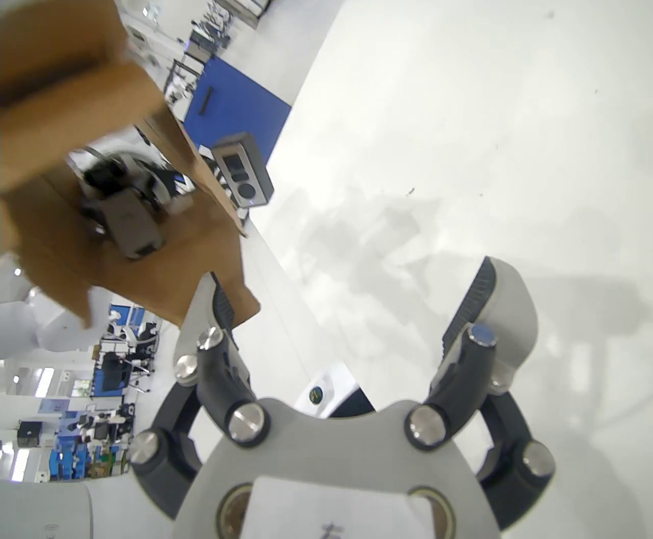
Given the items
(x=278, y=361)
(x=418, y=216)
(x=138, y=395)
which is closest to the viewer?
(x=418, y=216)

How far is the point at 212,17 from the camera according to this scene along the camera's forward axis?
421.4 centimetres

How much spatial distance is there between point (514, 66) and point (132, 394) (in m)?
5.846

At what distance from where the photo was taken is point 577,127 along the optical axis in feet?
0.579

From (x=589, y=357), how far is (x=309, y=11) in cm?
387.3

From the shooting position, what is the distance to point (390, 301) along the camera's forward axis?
0.260 metres

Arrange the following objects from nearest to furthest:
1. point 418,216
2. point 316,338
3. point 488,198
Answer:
point 488,198 < point 418,216 < point 316,338

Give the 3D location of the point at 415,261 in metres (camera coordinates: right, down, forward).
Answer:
(0.082, 0.000, 0.250)

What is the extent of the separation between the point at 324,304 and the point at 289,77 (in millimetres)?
2996

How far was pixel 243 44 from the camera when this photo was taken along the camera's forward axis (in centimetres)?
423.9

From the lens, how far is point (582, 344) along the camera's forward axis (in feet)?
0.492

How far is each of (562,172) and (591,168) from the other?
0.055ft

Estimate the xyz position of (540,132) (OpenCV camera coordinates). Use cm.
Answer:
(16.7, -10.5, 19.5)

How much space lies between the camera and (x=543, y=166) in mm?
189

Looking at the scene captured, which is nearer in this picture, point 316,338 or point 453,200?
point 453,200

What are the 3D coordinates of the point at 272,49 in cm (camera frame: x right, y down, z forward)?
(-87.6, -292.6, 325.6)

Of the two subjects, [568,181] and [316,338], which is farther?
[316,338]

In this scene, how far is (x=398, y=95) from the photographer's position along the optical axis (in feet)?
1.078

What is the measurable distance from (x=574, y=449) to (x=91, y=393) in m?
5.775

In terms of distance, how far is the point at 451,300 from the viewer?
216 mm

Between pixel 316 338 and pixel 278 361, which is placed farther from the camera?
pixel 278 361

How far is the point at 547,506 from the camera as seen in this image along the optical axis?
14.0 cm

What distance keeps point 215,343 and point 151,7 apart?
23.270ft
